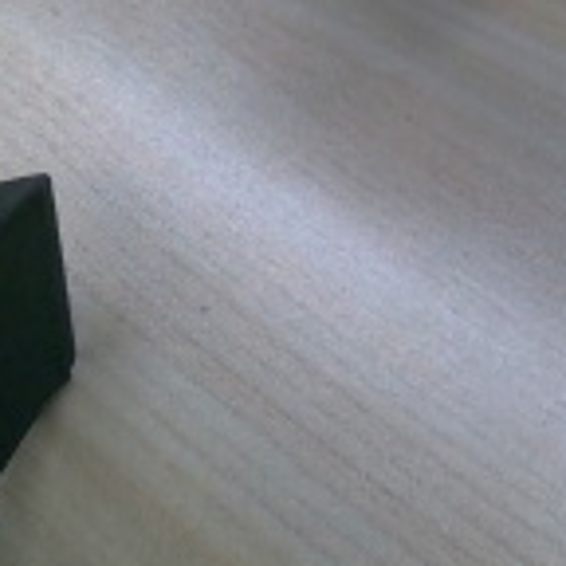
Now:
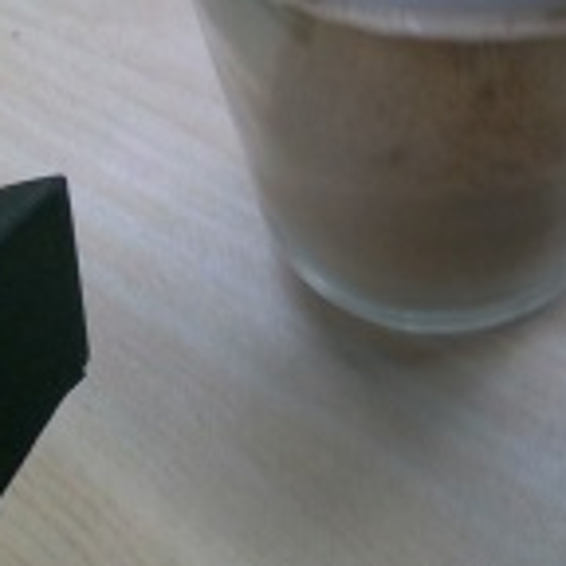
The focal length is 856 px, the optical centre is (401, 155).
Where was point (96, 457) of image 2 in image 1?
[66, 56]
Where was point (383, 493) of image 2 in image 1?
[386, 88]
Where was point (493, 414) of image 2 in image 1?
[509, 16]
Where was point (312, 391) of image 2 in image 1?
out of view
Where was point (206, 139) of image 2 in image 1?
out of view
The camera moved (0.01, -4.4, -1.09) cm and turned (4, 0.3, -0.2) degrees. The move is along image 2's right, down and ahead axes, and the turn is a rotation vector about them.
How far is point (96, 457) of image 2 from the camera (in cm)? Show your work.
In image 1: (66, 56)
Lens distortion: small
Corrected for the turn = (66, 56) rotated by (-4, -0.3, 0.2) degrees = (63, 115)
Disparity in y = 115 - 457 = -342 px
Pixels from centre = 115 - 155 = -40 px
Depth = (focal length * move down - pixels from centre * move ahead) / disparity = (856 * (-4.4) - (-40) * (-1.09)) / (-342) = (-3766.4 - 43.6) / (-342) = -3810 / (-342) = 11.1 cm
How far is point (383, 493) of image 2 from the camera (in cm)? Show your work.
In image 1: (386, 88)
Lens distortion: small
Corrected for the turn = (386, 88) rotated by (-4, -0.3, 0.2) degrees = (382, 148)
Disparity in y = 148 - 493 = -345 px
Pixels from centre = 148 - 155 = -7 px
Depth = (focal length * move down - pixels from centre * move ahead) / disparity = (856 * (-4.4) - (-7) * (-1.09)) / (-345) = (-3766.4 - 7.63) / (-345) = -3774.03 / (-345) = 10.9 cm
